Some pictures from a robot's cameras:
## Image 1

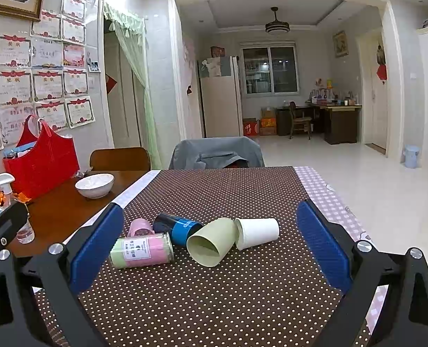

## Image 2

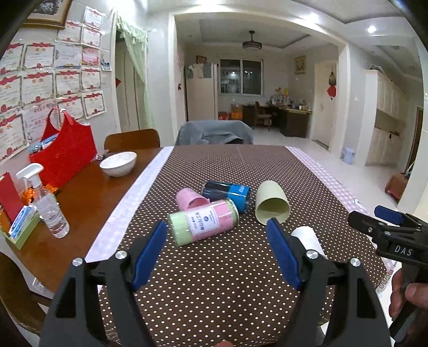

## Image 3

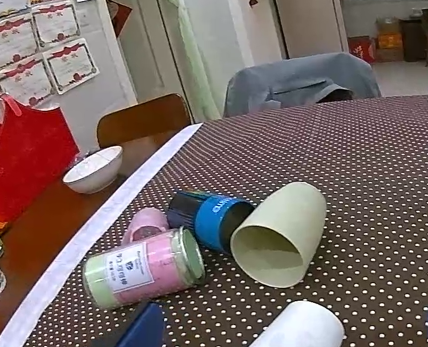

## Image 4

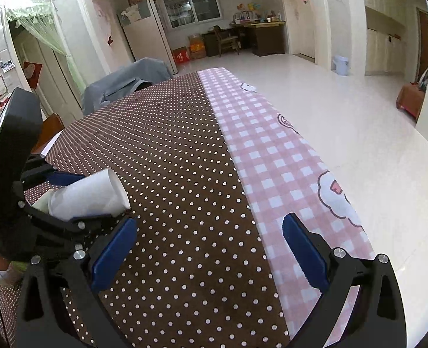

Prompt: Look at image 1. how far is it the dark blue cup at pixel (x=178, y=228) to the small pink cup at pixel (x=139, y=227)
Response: 9.5 centimetres

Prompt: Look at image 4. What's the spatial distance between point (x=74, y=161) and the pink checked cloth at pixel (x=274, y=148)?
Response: 41.2 centimetres

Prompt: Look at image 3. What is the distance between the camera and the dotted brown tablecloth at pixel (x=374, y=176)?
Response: 42.7 centimetres

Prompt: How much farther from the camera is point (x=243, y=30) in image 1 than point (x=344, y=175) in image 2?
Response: 210.8 centimetres

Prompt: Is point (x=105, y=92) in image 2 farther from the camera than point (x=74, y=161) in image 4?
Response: yes

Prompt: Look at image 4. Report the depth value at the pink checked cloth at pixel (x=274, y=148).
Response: 22.0 centimetres

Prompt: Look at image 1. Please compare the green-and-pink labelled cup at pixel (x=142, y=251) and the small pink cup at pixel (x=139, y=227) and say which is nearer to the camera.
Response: the green-and-pink labelled cup

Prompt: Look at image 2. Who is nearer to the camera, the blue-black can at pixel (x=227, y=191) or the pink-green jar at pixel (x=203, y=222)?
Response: the pink-green jar

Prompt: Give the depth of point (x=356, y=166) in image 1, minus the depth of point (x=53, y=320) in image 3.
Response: 209.7 centimetres

